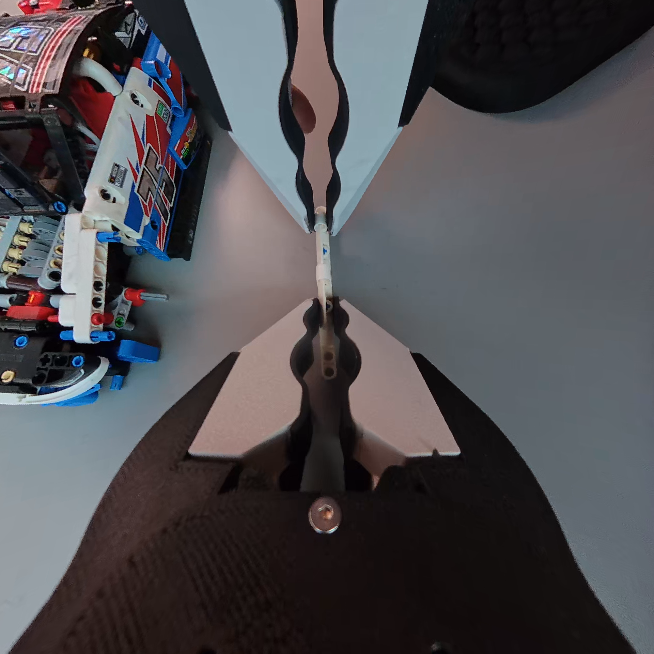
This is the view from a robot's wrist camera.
In three-dimensional space, how far apart are the lego car at pixel (106,212) and the grey counter at pixel (495,283)?
0.204 metres
How far does the camera sit from the lego car at pixel (106,212)?
0.134 metres
Camera distance of the point at (554,413)?
0.131 metres
Could you estimate how far the point at (642,529) is from the camera?
0.116 metres
does the camera sit more than 0.3 metres from the grey counter at pixel (495,283)
Yes or no?
No
